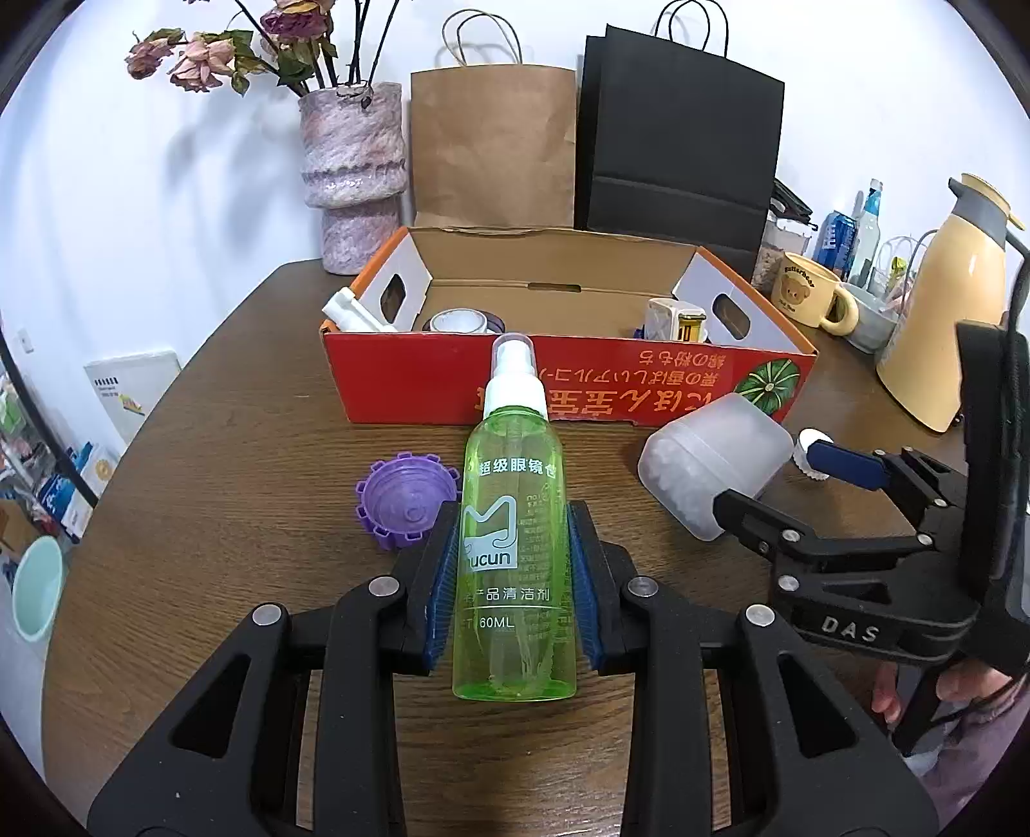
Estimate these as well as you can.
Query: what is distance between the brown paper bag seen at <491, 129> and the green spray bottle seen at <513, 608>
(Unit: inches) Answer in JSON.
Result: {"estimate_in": 18.9}
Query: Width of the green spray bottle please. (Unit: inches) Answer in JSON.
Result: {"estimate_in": 1.1}
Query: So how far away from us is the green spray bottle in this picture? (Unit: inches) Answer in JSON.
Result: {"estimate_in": 3.3}
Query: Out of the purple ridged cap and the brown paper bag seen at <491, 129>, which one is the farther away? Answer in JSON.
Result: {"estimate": "brown paper bag"}
